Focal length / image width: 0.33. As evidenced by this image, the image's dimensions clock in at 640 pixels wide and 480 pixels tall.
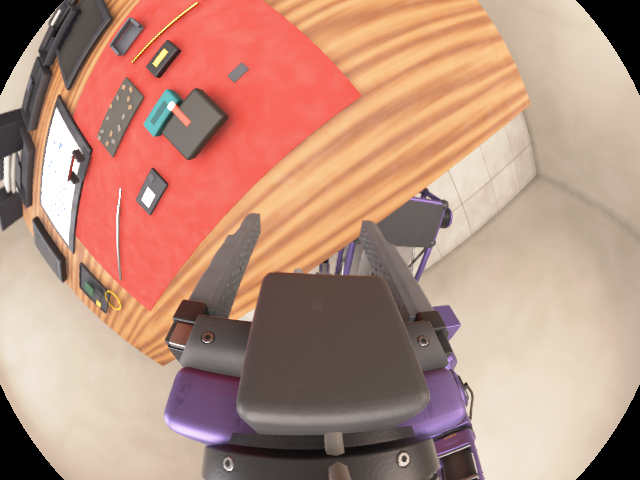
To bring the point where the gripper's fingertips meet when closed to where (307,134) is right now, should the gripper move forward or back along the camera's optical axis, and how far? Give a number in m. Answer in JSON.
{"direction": "forward", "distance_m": 0.189}

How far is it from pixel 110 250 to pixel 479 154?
1963mm

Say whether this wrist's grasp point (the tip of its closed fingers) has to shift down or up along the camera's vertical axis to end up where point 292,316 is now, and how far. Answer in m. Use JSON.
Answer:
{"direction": "down", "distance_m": 0.026}

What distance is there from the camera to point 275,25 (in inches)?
9.41

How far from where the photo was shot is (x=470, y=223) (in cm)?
132.2

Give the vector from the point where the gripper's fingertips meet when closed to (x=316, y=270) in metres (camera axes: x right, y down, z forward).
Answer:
(-0.017, 0.222, 1.282)

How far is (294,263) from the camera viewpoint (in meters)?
0.506

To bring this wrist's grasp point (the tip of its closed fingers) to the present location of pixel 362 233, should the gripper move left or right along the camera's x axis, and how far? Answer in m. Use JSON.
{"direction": "right", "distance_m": 0.040}

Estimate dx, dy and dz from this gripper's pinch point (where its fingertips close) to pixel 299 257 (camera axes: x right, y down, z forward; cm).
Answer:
(-4.1, 5.3, 33.0)

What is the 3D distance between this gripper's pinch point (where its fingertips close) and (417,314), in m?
0.109

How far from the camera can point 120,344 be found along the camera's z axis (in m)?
1.155

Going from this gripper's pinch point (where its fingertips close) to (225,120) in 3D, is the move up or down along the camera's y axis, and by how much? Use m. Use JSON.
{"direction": "up", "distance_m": 0.196}

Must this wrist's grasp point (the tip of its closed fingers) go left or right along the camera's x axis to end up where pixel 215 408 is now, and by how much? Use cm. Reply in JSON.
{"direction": "left", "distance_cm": 1.7}

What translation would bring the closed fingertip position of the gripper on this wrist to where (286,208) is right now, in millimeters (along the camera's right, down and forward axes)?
(-63, -55, 268)

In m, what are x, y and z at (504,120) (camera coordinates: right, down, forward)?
(0.469, -0.304, 0.329)

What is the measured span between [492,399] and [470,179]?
4.411ft

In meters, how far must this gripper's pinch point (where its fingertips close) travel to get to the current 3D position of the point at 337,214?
0.287

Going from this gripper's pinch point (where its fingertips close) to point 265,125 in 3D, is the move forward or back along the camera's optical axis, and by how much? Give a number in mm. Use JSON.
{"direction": "forward", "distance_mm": 175}

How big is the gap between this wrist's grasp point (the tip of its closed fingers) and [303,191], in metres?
0.267

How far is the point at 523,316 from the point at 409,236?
3.082 ft
